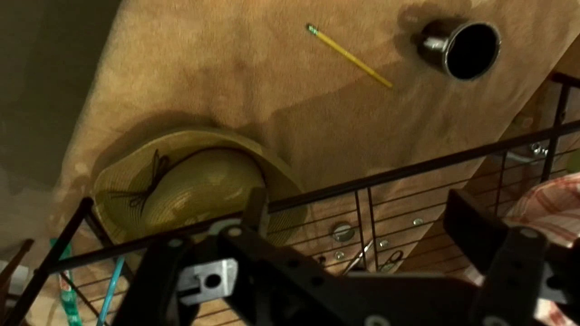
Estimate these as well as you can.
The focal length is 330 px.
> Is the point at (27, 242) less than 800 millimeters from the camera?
No
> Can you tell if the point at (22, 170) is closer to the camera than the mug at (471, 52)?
No
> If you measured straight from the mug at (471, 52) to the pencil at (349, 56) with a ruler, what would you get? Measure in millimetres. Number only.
152
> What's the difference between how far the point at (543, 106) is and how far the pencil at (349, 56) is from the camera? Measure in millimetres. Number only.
113
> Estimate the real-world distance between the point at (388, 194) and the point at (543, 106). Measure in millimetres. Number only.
298
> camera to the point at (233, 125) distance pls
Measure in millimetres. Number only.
480
